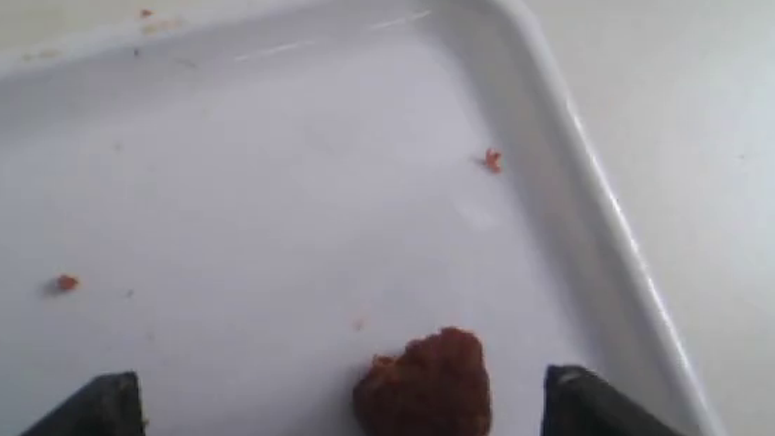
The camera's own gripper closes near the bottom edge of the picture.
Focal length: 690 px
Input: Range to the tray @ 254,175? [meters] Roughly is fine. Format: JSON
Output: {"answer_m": 0.17}
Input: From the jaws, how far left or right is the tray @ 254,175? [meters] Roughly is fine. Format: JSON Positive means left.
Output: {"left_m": 0.02}
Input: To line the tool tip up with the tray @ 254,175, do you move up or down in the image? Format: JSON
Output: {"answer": "up"}
